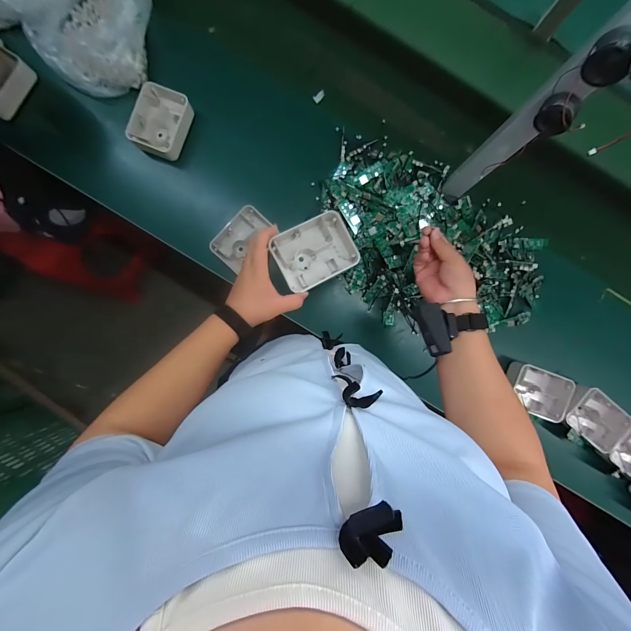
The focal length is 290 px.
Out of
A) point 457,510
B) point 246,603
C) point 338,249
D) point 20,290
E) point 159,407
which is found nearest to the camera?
point 246,603

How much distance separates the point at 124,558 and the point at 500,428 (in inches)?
14.82

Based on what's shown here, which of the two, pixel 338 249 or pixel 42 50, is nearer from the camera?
pixel 338 249

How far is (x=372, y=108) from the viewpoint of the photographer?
2.159 ft

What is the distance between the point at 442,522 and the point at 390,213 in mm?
525

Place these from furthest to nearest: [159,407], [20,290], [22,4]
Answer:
[20,290], [22,4], [159,407]

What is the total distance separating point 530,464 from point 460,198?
1.648ft

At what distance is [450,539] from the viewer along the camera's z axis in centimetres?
18.2

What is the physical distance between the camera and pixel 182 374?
37.9 centimetres

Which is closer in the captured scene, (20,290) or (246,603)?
(246,603)

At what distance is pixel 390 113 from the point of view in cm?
65.8

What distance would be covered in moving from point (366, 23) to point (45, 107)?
713 millimetres

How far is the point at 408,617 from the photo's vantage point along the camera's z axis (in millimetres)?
150

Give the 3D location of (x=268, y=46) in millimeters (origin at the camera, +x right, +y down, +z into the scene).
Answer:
(-99, -569, 612)

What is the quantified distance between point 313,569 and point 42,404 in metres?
1.531

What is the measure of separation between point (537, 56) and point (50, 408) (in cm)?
195.8

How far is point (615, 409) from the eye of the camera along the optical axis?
2.030ft

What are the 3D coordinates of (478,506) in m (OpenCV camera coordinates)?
(0.112, 0.132, 0.199)

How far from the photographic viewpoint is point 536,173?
603 millimetres

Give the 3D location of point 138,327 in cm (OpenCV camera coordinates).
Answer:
(-77.7, 5.1, 126.9)

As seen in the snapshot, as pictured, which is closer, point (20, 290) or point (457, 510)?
point (457, 510)

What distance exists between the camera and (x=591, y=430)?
24.84 inches

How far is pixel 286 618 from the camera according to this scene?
141mm
